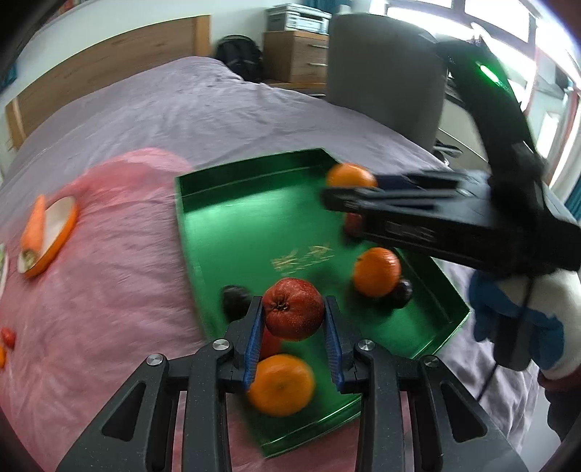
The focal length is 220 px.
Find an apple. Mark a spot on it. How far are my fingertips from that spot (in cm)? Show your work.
Where the fingertips would meet: at (291, 303), depth ~ 13.1 cm
Apple: at (293, 305), depth ~ 10.2 cm
Ahead = object depth - fingertip depth = 10.2 - 13.1 = -2.9 cm
Right of the fingertips ~ 0.1 cm
Down from the fingertips ~ -0.7 cm
Total distance = sqrt(ahead**2 + right**2 + down**2) = sqrt((-2.9)**2 + 0.1**2 + (-0.7)**2) = 3.0 cm
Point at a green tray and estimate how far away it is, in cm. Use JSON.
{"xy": [253, 220], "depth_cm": 25.0}
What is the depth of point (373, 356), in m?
0.070
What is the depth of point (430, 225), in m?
0.076
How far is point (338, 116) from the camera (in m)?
0.488
